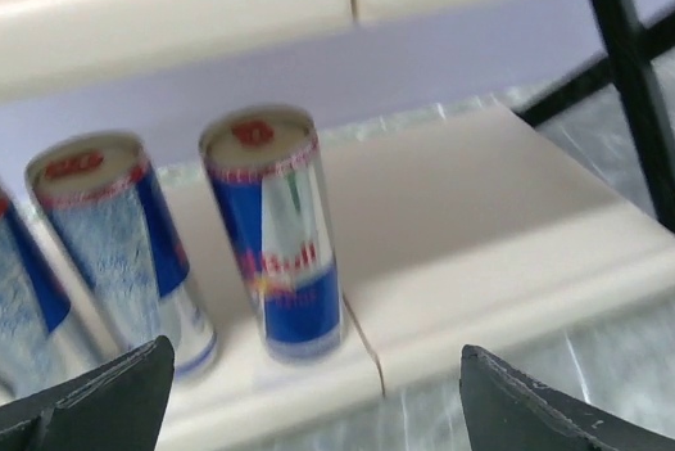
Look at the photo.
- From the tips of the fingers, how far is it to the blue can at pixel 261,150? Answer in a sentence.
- The gap is 4.1 inches.
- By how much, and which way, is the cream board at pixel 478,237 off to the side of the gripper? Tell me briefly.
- Roughly 4.2 inches right.
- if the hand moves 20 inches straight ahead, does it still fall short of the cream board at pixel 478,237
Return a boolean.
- False
